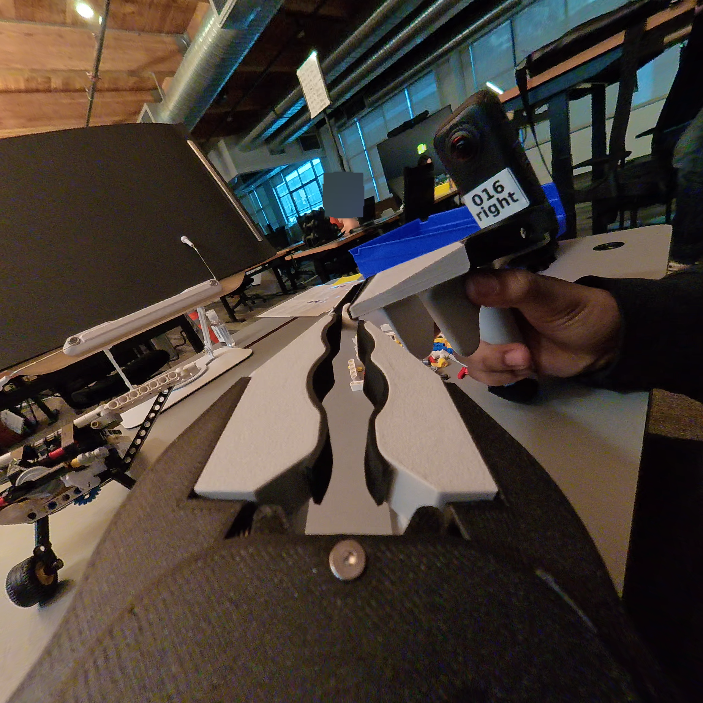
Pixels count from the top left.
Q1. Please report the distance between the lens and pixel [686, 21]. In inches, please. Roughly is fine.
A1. About 39 in.

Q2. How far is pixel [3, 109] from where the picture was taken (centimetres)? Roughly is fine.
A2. About 363 cm.

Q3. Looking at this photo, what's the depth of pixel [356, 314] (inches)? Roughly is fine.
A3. The camera is 6 in from pixel [356, 314].

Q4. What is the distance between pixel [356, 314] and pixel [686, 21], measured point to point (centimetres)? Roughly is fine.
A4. Best guess: 176 cm.

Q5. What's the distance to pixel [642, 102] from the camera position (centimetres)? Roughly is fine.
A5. 409 cm from the camera.

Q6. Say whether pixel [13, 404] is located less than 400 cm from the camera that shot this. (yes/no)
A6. yes

